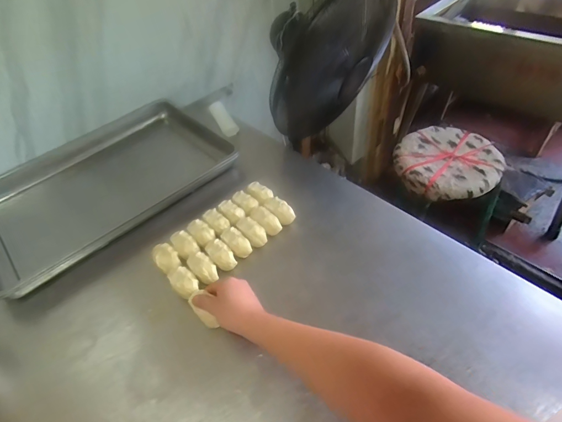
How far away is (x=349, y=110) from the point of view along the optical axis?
4.649 feet

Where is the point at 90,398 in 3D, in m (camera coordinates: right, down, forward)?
(-0.304, 0.300, 0.566)

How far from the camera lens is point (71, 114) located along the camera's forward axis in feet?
3.093

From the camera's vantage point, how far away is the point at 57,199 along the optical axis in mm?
1011

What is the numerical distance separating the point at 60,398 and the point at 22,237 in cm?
55.7

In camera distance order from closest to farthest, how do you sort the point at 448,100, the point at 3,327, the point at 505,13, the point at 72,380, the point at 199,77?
the point at 72,380
the point at 3,327
the point at 199,77
the point at 505,13
the point at 448,100

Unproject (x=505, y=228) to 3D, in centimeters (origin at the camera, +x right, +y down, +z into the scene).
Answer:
(84.4, 6.5, 133.1)

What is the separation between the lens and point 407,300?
61.1 centimetres

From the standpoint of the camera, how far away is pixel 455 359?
1.796 ft

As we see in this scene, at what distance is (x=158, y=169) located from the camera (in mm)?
1163

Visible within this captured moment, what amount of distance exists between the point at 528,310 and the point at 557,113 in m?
0.974

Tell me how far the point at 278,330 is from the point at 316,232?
30.8 centimetres

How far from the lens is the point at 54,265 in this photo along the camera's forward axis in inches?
28.28

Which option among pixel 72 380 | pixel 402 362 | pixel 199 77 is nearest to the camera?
pixel 402 362

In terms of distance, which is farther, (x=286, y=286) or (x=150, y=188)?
(x=150, y=188)

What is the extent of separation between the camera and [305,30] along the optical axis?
0.700 metres

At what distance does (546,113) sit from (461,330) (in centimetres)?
112.2

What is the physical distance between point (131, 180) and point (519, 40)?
50.19 inches

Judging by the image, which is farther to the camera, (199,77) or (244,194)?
(199,77)

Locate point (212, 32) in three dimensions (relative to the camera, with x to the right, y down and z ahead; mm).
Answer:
(-211, -545, 1084)

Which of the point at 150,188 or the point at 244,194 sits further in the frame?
the point at 150,188

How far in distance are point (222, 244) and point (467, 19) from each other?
137.9cm

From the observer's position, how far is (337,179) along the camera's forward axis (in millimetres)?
851
